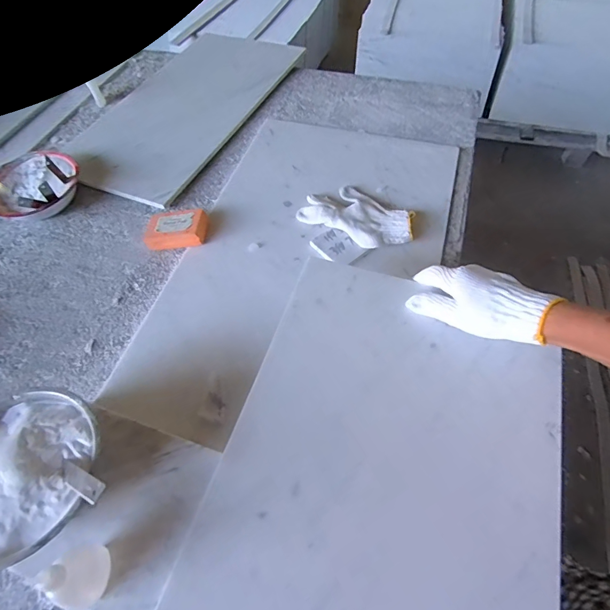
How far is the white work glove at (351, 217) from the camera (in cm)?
64.1
